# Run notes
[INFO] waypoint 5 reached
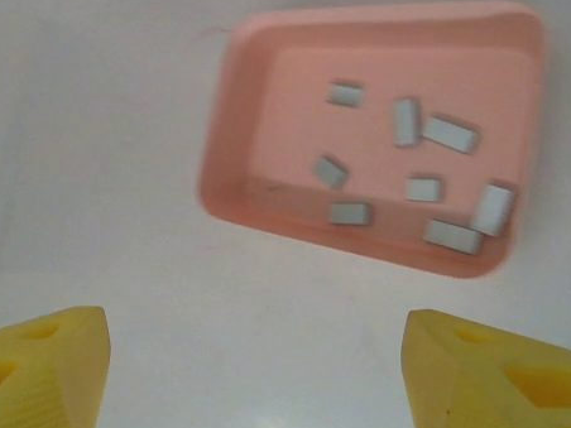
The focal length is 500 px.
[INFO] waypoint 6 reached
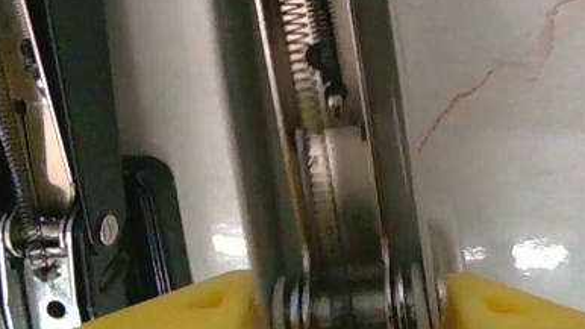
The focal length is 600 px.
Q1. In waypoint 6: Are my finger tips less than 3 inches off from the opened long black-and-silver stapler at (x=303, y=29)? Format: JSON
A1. {"result": true}

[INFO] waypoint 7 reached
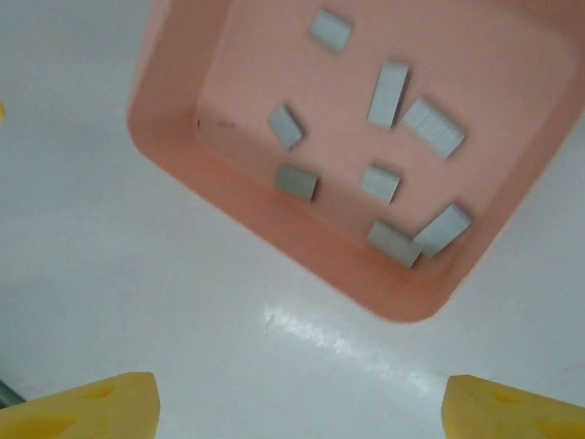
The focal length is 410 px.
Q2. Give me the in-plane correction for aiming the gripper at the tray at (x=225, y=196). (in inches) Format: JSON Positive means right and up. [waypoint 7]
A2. {"right_in": -1.5, "up_in": 0.1}

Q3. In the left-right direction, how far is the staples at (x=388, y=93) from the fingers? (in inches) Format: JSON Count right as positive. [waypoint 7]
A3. {"right_in": 1.6}

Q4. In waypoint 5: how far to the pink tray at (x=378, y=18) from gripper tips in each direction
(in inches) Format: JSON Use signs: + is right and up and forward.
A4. {"right_in": 2.7, "up_in": 0.6, "forward_in": 8.3}

